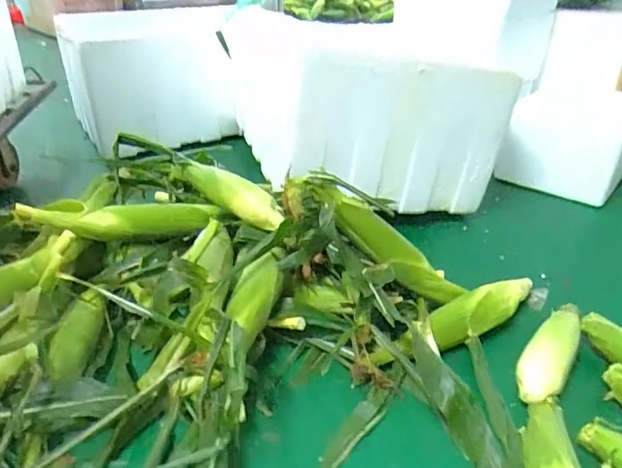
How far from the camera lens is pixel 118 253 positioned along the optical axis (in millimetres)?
776

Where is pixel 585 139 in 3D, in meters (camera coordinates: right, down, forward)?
(0.792, -0.273, 1.459)

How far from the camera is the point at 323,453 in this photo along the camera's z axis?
58.5cm

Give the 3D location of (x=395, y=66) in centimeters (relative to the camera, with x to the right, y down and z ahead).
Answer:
(15.5, -30.8, 92.8)

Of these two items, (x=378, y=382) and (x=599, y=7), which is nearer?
(x=378, y=382)

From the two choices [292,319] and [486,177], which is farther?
[486,177]

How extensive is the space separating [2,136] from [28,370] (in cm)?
64.1

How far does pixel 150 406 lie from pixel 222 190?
1.207ft

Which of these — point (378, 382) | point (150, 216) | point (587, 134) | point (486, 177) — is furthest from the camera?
point (587, 134)

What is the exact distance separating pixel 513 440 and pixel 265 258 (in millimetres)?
386

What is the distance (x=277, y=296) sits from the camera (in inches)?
28.76

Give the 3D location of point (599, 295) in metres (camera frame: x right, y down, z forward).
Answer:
(0.592, 0.127, 1.037)

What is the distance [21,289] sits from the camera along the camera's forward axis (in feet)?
2.228

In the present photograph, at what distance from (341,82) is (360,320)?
57.6 centimetres

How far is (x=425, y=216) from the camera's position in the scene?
102.2cm

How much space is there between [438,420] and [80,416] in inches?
16.38

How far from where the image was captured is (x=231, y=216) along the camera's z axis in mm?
802

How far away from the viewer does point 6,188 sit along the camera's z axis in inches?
43.38

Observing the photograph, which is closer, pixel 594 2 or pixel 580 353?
pixel 580 353

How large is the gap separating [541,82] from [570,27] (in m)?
0.153

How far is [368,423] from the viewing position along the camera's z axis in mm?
615

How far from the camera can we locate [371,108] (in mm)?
1162

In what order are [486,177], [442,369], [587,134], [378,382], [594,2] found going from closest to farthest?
[442,369], [378,382], [486,177], [594,2], [587,134]
